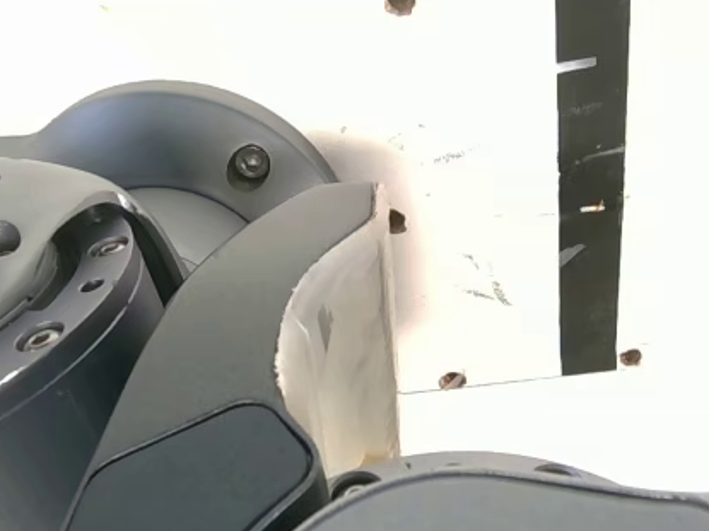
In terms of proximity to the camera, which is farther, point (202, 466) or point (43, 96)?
point (43, 96)

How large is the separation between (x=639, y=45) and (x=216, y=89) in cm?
11.9

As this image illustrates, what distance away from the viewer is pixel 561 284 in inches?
8.80

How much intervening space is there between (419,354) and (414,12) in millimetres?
120

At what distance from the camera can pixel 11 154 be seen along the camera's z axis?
7.70 inches

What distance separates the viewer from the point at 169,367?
0.268 ft

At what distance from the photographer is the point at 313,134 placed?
0.20m

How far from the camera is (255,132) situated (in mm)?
186

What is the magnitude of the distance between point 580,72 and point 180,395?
0.15 metres

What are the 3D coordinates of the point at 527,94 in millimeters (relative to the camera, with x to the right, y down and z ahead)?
(49, -49, 188)

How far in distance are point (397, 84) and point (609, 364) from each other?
0.13 metres

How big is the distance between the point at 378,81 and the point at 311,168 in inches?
1.22

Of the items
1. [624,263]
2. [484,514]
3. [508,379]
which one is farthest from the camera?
[508,379]

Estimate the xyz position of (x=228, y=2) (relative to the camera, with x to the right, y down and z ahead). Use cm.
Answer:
(-3.4, -7.1, 17.8)

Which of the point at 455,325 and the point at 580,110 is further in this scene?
the point at 455,325

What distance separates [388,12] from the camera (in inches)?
7.00

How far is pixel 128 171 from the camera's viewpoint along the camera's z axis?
0.19m

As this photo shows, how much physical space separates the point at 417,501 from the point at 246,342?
0.106 ft

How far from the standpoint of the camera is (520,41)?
0.592 feet

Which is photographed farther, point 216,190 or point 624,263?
point 624,263

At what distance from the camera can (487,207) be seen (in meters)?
0.21

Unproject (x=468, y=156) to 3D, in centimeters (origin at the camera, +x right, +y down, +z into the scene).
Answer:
(3.5, -3.3, 20.0)

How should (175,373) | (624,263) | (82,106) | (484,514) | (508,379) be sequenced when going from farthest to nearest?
(508,379)
(624,263)
(82,106)
(175,373)
(484,514)
